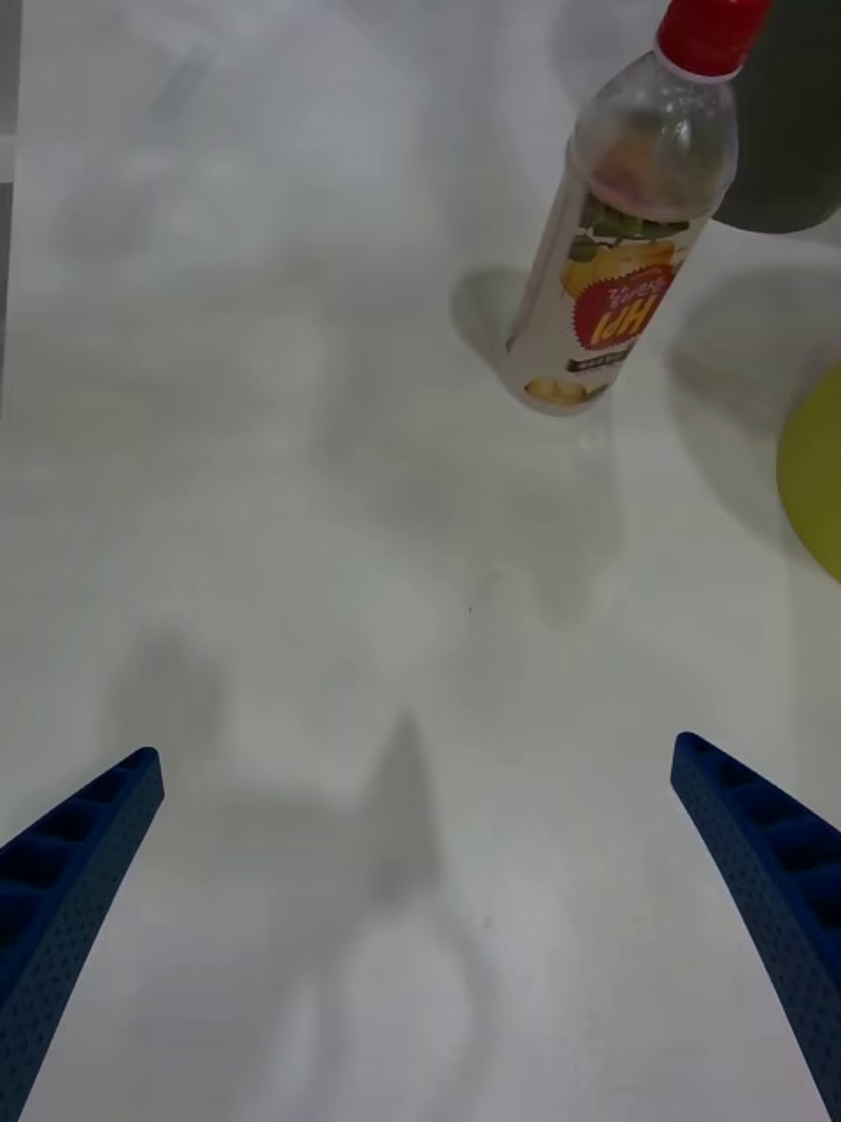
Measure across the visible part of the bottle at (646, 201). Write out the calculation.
Physical span ≈ 6.2 cm
Endpoints: (567, 157), (700, 231)
Span in pixels = √((700 - 567)² + (231 - 157)²) = 152 px
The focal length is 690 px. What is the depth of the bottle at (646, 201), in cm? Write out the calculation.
Depth = focal length · physical span / span in pixels = 690 · 6.2 / 152 = 28.1 cm
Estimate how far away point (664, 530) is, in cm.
38.1
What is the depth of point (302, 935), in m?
0.293
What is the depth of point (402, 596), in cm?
35.3
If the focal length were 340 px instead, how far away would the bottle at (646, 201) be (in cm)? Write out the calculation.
Depth = focal length · physical span / span in pixels = 340 · 6.2 / 152 = 13.9 cm
